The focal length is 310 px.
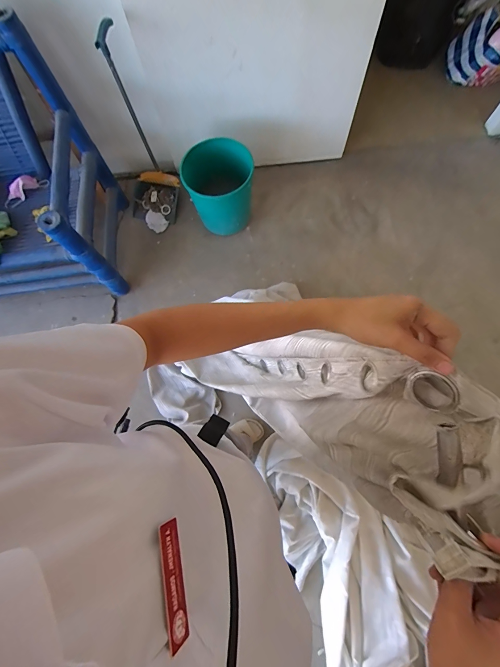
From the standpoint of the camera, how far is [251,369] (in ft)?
3.643

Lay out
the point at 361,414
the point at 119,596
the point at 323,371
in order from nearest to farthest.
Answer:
the point at 119,596
the point at 361,414
the point at 323,371

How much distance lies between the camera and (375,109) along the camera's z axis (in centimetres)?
188.0

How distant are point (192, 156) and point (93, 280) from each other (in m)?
0.761

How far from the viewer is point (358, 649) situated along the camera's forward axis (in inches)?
46.33

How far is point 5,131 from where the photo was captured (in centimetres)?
137.7

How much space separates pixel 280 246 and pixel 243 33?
89.7 cm

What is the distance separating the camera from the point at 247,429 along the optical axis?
142.1 centimetres

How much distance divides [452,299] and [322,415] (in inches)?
51.69

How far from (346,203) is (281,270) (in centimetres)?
55.9

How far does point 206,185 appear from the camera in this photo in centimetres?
142.0

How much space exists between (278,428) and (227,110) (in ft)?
5.119

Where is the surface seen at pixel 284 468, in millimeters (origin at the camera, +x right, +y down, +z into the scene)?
(147, 579, 1345)

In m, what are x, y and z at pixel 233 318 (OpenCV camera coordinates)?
(-0.019, -0.017, 0.365)

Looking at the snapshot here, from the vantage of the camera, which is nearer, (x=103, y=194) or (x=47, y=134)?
(x=47, y=134)

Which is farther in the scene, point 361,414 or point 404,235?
point 404,235

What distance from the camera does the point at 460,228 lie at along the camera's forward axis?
65.92 inches

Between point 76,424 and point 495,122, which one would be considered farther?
point 495,122

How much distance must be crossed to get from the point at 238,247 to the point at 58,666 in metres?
1.739

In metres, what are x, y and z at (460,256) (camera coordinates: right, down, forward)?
(1.084, -0.396, 1.611)

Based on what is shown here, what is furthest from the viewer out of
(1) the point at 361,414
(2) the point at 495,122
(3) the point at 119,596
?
(2) the point at 495,122

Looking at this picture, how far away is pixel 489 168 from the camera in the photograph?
1.820 m

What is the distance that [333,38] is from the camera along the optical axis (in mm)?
1342
